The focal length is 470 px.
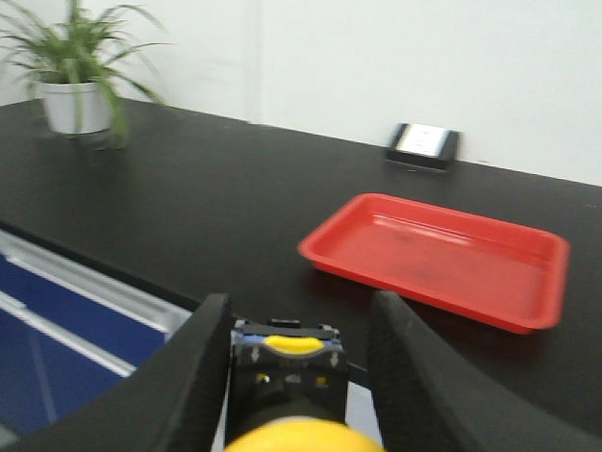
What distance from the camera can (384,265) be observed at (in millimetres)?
703

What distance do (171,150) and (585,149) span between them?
0.92 metres

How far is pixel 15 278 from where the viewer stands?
91.4cm

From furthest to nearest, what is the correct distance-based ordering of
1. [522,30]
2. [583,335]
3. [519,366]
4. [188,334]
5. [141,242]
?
1. [522,30]
2. [141,242]
3. [583,335]
4. [519,366]
5. [188,334]

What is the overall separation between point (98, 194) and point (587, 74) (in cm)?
98.3

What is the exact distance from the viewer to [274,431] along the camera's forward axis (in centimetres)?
8.7

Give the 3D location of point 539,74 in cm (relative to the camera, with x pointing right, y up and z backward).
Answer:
(49.4, 31.4, -98.0)

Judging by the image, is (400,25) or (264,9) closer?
(400,25)

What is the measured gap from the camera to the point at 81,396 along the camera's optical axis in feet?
3.13

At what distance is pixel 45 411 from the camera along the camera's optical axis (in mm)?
1085

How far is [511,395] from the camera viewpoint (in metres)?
0.07

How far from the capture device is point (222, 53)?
1.37m

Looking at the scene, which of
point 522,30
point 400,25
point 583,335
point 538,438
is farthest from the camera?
point 400,25

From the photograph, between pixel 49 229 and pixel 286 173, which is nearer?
pixel 49 229

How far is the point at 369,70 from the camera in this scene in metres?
1.16

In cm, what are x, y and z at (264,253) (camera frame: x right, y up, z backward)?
(-5.5, -4.3, -73.3)

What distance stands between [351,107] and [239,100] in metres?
0.36

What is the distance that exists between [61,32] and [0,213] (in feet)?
2.76

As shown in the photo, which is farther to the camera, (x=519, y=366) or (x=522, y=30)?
(x=522, y=30)

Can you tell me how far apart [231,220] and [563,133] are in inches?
28.41

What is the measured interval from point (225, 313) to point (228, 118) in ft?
4.53

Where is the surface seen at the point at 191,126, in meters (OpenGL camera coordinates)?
(-0.310, 0.284, -1.351)

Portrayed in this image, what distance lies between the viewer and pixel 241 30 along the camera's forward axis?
4.279 feet
